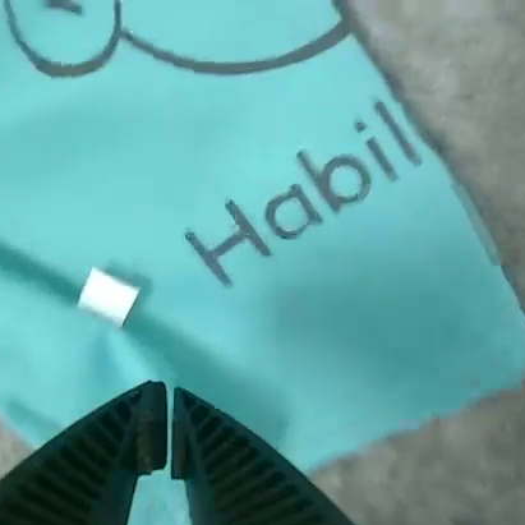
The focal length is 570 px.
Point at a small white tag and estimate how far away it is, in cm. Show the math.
Pixel: (107, 294)
Edges: (83, 284), (134, 308)
Size in pixels = √((134 − 83)² + (308 − 284)²) = 56 px
True size ≈ 1.6 cm
Depth = focal length × true size / size in pixels = 570 × 1.6 / 56 = 16.3 cm
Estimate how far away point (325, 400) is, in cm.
18.1
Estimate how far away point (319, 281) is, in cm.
16.7
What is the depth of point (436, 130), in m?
0.15
